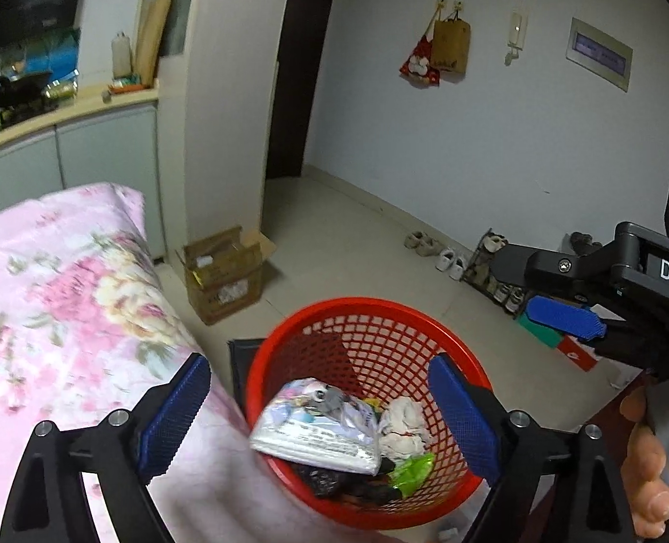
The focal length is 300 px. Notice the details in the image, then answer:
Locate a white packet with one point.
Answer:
[317,434]

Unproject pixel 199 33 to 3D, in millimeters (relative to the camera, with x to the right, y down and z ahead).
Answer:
(-353, -657, 559)

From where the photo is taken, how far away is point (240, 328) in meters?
1.040

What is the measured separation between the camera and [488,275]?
4.861 ft

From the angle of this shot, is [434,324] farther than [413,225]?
No

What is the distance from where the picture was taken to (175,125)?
2.454 ft

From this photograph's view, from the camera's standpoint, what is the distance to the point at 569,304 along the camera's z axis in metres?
0.150

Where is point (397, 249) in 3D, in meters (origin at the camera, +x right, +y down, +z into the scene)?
(0.369, -0.130, 1.716)

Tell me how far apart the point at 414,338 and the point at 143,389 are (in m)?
0.245

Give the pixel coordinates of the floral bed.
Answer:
(26, 296)

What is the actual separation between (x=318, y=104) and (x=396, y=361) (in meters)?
2.231

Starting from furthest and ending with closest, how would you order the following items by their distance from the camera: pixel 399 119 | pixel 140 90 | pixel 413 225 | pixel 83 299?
pixel 413 225 > pixel 399 119 > pixel 140 90 > pixel 83 299

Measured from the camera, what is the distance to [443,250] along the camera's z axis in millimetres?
1729

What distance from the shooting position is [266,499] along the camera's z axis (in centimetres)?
12.1

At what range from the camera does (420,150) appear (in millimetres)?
1717

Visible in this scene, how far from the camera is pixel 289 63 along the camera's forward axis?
1693 mm

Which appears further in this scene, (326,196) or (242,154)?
(326,196)

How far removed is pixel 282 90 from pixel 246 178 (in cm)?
124.8

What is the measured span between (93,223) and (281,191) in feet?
6.069
